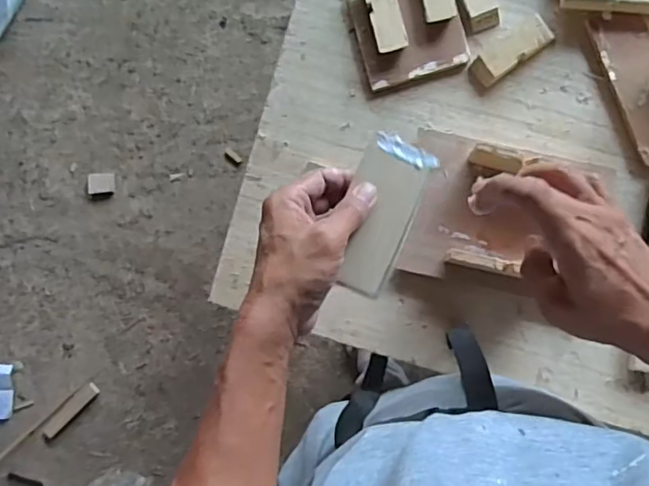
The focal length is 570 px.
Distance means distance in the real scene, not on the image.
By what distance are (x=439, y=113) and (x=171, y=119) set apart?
106.1 cm

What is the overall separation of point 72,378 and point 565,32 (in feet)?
4.685

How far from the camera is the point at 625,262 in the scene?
34.1 cm

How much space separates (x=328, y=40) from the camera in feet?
2.097

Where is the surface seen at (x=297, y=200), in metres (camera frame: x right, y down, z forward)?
(-0.018, -0.030, 0.417)

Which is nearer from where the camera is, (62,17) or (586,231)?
(586,231)

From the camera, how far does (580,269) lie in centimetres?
33.9

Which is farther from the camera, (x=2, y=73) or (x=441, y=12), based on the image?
(x=2, y=73)

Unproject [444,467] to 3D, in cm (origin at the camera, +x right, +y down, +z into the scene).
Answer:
(6.5, 12.1, 29.6)

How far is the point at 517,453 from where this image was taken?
1.054ft

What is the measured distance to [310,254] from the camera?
38.2cm

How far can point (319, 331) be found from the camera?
612 mm

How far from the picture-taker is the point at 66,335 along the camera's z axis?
1.532 m

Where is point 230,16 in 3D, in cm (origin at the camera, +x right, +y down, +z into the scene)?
(-23.8, -58.3, 153.6)

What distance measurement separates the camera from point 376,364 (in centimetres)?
67.8

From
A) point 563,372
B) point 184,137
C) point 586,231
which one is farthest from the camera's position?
point 184,137

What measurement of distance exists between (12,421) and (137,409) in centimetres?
33.2

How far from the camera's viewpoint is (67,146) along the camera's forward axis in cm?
156.2

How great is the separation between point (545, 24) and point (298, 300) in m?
0.424

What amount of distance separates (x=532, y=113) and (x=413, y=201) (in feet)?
0.817

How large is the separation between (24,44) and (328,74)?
1320mm

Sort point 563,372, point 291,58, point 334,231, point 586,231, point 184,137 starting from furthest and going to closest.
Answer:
point 184,137 → point 291,58 → point 563,372 → point 334,231 → point 586,231

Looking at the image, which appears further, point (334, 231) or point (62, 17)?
point (62, 17)
